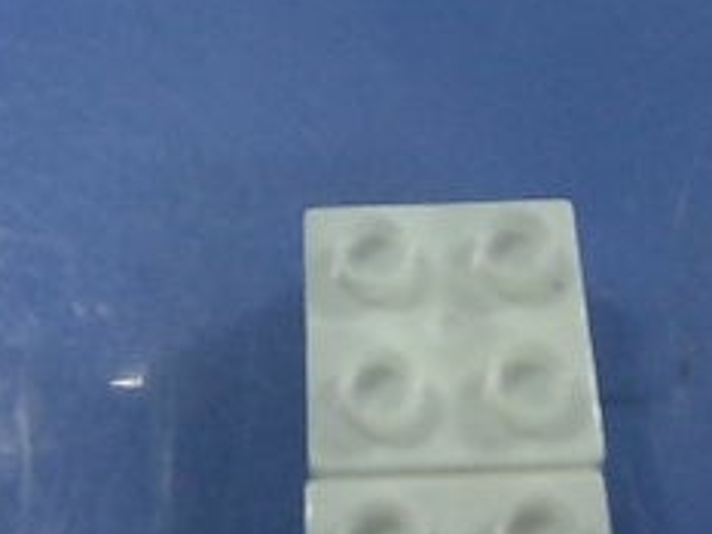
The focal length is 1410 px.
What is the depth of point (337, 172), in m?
0.194
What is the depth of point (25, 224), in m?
0.190
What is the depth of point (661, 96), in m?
0.201
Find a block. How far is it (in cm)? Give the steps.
Pixel: (450, 361)
Endpoints: (308, 342), (589, 332)
Apparent span = √((589 − 308)² + (342 − 332)²) = 281 px
Real span ≈ 3.2 cm
Distance = focal length × real span ÷ apparent span = 1410 × 3.2 ÷ 281 = 16.1 cm
